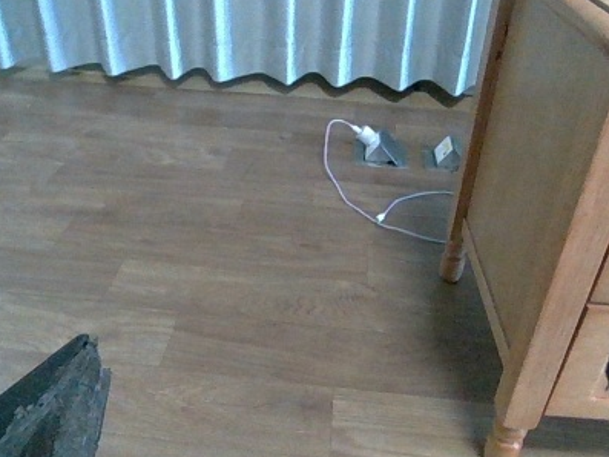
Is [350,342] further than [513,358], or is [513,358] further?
[350,342]

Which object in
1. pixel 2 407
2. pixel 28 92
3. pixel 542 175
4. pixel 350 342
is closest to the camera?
pixel 2 407

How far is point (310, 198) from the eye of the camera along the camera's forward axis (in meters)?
1.25

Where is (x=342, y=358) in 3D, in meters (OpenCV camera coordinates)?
(0.055, 0.186, 0.876)

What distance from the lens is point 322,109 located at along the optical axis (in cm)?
167.0

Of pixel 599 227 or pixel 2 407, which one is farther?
pixel 599 227

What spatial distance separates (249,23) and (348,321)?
41.64 inches

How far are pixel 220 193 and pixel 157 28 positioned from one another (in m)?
0.69

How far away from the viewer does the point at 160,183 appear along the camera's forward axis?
128.7 centimetres

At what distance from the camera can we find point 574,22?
1.548 feet

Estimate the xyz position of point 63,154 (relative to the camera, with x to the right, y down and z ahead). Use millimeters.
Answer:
(-553, -170, 1390)

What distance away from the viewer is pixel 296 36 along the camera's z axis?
1.68 meters

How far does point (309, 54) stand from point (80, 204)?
824mm

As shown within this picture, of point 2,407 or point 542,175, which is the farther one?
point 542,175

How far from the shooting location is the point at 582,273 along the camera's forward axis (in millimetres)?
528

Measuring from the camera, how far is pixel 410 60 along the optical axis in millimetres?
1700

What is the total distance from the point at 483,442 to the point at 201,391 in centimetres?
36.7

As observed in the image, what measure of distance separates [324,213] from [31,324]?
0.57m

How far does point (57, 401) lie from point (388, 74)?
1745 mm

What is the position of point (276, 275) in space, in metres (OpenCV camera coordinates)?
(-0.047, 0.079, 1.035)

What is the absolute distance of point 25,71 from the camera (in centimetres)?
182.7

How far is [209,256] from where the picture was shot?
1.07 metres

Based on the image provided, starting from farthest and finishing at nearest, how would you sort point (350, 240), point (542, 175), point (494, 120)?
point (350, 240), point (494, 120), point (542, 175)
